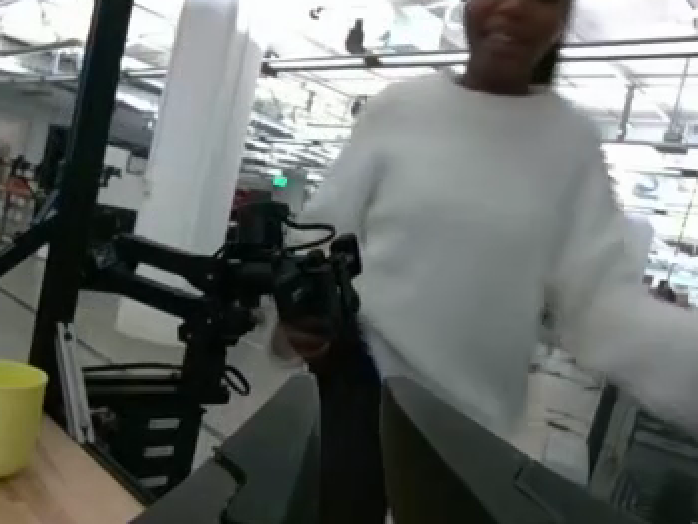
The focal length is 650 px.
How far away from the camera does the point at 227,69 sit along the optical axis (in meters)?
4.009

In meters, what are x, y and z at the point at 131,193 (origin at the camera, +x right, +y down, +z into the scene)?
(-1.370, -0.428, 4.000)

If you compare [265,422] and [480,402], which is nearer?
[265,422]

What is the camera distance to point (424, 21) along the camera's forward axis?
15.955 feet

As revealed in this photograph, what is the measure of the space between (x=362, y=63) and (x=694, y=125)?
2286mm

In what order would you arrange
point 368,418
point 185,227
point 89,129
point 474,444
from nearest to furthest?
1. point 474,444
2. point 89,129
3. point 368,418
4. point 185,227

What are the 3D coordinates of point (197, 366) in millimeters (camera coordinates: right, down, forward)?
(-225, 155, 944)

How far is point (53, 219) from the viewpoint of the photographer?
2.409 ft

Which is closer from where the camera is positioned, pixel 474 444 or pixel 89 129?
pixel 474 444

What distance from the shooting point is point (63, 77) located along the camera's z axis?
4338 mm

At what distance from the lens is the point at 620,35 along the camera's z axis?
171.15 inches

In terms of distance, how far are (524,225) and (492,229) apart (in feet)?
0.131

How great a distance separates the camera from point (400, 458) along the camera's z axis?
9.0 cm

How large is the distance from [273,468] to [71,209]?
742 millimetres

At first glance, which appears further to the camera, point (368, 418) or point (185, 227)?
point (185, 227)

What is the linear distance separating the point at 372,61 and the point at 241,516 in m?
5.099

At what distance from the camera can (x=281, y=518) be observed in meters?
0.059

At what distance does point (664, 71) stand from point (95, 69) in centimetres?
450.7

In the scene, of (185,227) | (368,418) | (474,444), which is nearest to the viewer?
(474,444)

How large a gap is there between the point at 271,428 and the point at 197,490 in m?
0.018

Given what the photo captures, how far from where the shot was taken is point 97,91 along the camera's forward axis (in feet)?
2.363

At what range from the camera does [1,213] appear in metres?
4.137

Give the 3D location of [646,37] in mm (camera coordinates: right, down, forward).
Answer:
(1862, -1410, 4307)
